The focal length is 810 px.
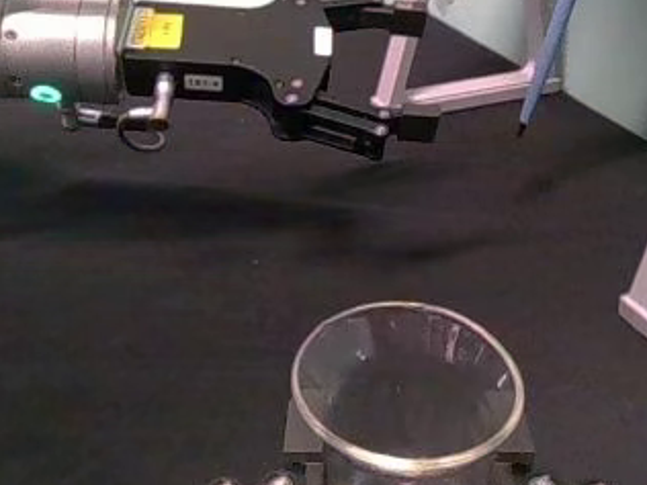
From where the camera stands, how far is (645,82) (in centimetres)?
56.6

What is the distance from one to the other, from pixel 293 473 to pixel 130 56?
10.56 inches

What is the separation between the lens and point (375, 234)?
474mm

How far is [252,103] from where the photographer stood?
0.383m

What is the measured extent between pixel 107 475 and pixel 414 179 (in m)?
0.281

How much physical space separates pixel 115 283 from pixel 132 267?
0.63 inches

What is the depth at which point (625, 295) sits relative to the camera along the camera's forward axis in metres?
0.401

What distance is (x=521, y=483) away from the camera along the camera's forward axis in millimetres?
144

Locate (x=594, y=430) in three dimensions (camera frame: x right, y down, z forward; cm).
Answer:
(11.5, 7.9, 34.2)

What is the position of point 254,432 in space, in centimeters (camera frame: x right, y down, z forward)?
(-2.8, 7.8, 34.6)

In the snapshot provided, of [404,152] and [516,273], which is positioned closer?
[516,273]

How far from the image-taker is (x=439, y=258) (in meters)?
0.450

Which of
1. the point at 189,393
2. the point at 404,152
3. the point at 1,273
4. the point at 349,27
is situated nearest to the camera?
the point at 189,393

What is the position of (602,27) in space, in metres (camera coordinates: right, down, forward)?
(0.214, -0.165, 0.594)

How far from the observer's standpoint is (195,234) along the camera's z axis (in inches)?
18.78

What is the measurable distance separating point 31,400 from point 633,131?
450mm

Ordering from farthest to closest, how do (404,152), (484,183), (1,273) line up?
(404,152) → (484,183) → (1,273)

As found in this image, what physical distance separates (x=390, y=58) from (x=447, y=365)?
0.454m

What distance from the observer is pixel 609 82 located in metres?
0.604

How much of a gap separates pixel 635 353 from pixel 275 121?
0.202 m

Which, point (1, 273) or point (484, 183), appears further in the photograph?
point (484, 183)

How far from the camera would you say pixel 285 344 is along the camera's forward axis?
39.2cm
